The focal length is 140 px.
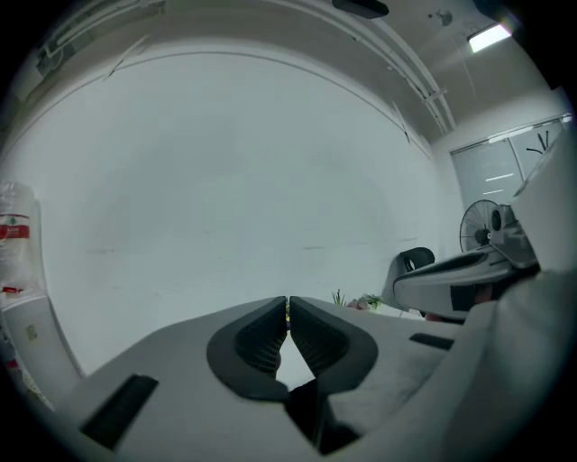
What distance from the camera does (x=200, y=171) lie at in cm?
37.5

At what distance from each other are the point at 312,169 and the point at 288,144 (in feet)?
0.454

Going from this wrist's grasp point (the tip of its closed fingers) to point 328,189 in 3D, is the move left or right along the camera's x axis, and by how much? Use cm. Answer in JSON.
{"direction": "right", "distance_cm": 16.2}

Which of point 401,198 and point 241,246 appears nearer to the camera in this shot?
point 241,246

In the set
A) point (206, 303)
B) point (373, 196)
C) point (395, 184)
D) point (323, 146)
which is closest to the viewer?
point (206, 303)

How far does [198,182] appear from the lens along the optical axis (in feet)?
1.220

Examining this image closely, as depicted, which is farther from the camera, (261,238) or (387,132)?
(387,132)

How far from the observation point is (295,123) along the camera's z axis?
1.684ft

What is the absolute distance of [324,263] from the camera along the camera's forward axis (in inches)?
19.65

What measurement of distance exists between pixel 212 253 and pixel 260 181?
0.901 ft

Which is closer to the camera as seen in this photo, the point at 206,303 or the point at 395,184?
the point at 206,303

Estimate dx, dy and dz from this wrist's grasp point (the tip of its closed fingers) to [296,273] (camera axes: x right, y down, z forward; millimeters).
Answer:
(22, 94, 348)

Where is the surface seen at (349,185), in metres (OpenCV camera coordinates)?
(0.285, -0.211, 0.579)

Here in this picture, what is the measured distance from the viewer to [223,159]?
0.402 metres

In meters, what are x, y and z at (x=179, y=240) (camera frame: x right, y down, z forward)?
(-0.318, 0.028, 0.342)

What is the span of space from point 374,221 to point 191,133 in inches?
34.53

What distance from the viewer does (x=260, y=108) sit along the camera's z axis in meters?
0.461

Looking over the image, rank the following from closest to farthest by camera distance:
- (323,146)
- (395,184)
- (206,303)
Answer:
(206,303) < (323,146) < (395,184)

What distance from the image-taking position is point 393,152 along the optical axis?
0.800 metres

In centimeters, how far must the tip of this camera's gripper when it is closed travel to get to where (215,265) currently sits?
34.9

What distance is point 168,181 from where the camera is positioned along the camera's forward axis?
0.337 meters

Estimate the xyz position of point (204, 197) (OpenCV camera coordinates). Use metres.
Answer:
(-0.256, -0.105, 0.376)

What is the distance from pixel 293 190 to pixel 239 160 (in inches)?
8.56

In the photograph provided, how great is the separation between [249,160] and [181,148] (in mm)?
244

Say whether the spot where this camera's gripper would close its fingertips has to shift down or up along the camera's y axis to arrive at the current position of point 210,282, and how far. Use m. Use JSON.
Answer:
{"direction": "down", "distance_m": 0.102}

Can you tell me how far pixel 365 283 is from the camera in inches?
22.57

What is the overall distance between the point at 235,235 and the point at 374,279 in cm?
66.8
